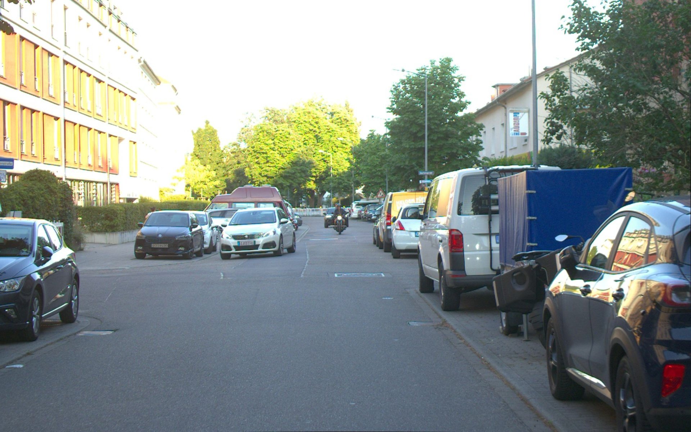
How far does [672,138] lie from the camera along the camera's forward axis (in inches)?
826

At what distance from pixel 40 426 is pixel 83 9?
68.7m

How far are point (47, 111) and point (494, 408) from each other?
59455mm

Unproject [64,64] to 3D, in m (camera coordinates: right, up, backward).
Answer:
(-15.90, 8.33, -70.37)

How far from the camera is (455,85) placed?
69.5 m

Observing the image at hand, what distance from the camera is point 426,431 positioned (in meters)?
8.42

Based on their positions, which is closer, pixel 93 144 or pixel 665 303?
pixel 665 303

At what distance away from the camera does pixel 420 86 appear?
68.8 m

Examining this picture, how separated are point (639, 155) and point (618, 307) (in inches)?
581

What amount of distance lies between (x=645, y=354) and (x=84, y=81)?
7140cm

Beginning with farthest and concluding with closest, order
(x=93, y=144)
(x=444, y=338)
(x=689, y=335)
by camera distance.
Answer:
1. (x=93, y=144)
2. (x=444, y=338)
3. (x=689, y=335)

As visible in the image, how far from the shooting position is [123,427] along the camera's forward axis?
8.66 metres

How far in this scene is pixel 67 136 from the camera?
71.4m

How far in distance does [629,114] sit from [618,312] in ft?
52.4

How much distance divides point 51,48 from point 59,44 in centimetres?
200

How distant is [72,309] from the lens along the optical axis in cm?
1615

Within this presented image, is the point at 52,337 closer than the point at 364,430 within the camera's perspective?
No

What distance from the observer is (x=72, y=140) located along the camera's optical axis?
71757 mm

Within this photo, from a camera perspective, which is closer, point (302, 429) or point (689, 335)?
point (689, 335)

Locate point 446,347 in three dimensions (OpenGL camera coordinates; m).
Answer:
(1.13, -1.48, -13.54)

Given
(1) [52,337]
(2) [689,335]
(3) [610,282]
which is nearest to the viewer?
(2) [689,335]

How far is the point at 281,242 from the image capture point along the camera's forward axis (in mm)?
35906

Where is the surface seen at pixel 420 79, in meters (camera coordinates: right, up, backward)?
(4.32, 7.32, -68.53)
